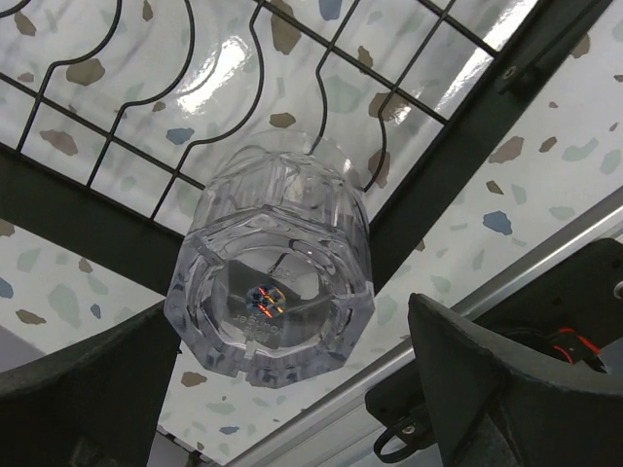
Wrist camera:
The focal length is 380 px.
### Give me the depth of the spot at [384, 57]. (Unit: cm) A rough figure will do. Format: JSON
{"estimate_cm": 19}

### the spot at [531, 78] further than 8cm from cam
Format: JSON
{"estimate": true}

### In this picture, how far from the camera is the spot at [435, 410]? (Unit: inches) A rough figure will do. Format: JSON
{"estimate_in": 5}

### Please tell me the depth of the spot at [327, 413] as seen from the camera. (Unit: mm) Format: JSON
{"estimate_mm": 292}

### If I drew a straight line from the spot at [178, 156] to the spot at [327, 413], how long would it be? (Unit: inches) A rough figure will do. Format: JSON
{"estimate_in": 9}

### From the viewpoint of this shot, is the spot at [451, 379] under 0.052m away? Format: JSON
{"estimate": false}

